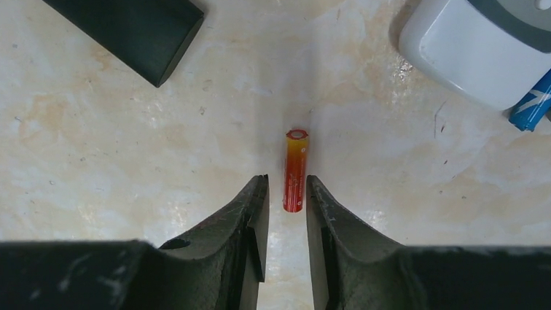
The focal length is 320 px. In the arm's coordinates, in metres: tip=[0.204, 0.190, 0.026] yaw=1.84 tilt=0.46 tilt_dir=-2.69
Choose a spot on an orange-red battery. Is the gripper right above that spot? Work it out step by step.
Orange-red battery: at (297, 138)
Going straight down, the gripper lands at: (286, 172)
Offset right in the image ≈ 0.005 m
Offset up in the image ≈ 0.019 m
Image right, in the arm's axes = (cos(yaw), sin(yaw)) = (cos(1.84), sin(1.84)) = (-0.266, 0.964)
Image up, in the arm's axes = (-sin(yaw), cos(yaw)) = (-0.964, -0.266)
Move = offset right · image right + offset up · image up = 0.005 · (-0.266, 0.964) + 0.019 · (-0.964, -0.266) = (-0.020, 0.000) m
Goal = tip + move = (0.204, 0.190) + (-0.020, 0.000) = (0.184, 0.190) m
Length of the move = √((-0.020)² + 0.000²) = 0.02000 m
Lined up (within 0.02 m)? 0.02000 ≥ 0.02, so no
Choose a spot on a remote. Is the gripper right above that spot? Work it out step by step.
Remote: at (505, 12)
Going straight down, the gripper lands at: (286, 172)
Offset right in the image ≈ 0.077 m
Offset up in the image ≈ 0.076 m
Image right, in the arm's axes = (cos(yaw), sin(yaw)) = (cos(1.84), sin(1.84)) = (-0.266, 0.964)
Image up, in the arm's axes = (-sin(yaw), cos(yaw)) = (-0.964, -0.266)
Move = offset right · image right + offset up · image up = 0.077 · (-0.266, 0.964) + 0.076 · (-0.964, -0.266) = (-0.094, 0.054) m
Goal = tip + move = (0.204, 0.190) + (-0.094, 0.054) = (0.110, 0.244) m
Length of the move = √((-0.094)² + 0.054²) = 0.108 m
Lined up (within 0.02 m)? 0.108 ≥ 0.02, so no
